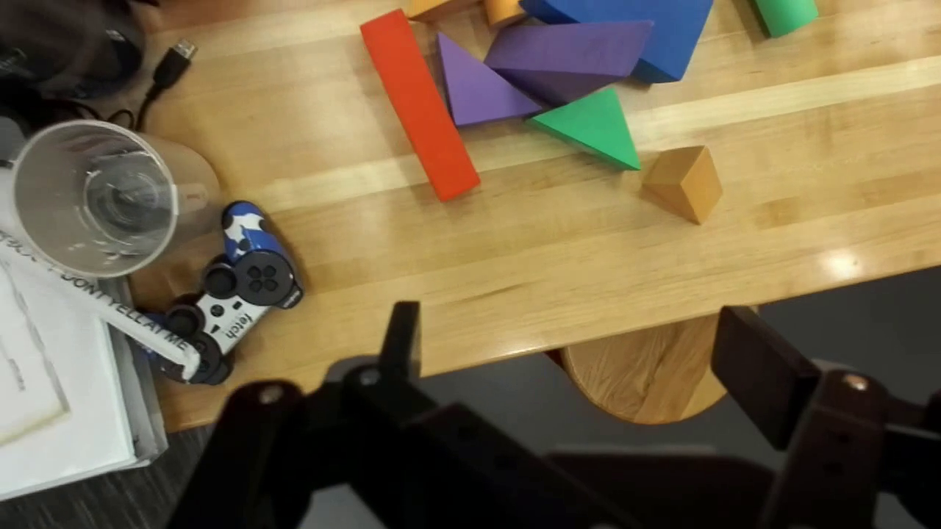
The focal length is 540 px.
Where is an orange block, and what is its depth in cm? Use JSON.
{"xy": [687, 184], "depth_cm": 43.2}
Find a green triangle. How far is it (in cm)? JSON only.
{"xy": [598, 127], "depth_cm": 44.8}
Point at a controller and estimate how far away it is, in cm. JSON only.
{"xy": [229, 312], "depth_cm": 43.5}
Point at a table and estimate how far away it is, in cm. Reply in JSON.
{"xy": [514, 256], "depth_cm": 49.7}
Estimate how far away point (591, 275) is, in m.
0.511
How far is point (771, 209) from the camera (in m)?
0.520
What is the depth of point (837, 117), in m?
0.511
